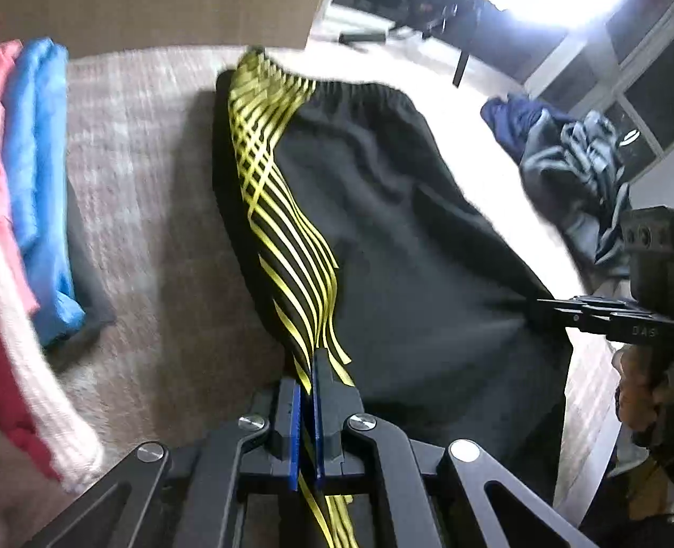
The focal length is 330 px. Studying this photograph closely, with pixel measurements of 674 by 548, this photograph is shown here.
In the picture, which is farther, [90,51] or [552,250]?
[552,250]

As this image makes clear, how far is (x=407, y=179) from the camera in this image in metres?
0.216

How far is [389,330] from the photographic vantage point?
16.4 cm

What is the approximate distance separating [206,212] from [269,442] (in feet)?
0.552

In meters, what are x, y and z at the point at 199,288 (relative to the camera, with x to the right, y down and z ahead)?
(-0.079, 0.009, 0.177)

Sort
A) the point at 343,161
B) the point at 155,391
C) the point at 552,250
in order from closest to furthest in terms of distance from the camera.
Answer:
the point at 155,391 < the point at 343,161 < the point at 552,250

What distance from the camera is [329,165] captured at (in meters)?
0.199

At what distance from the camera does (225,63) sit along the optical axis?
286 mm

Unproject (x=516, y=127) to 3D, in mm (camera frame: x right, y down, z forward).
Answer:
(283, -223, 415)

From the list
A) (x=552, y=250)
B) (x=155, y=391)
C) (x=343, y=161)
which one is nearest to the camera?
(x=155, y=391)

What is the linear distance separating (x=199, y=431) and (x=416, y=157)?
22.2cm

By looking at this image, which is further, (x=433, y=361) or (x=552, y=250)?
(x=552, y=250)

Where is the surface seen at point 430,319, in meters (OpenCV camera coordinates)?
(0.051, 0.025, 0.173)

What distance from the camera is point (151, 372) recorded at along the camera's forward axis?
0.146m

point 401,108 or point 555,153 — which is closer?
point 401,108

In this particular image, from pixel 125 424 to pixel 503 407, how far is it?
21.1 centimetres

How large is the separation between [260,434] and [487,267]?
0.181 meters

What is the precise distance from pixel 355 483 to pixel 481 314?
0.154 meters

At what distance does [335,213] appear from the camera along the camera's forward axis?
18.5 centimetres

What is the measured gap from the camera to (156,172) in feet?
0.644

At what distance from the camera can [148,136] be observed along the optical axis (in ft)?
0.676

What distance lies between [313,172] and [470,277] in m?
0.118

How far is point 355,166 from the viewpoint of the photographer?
0.205m
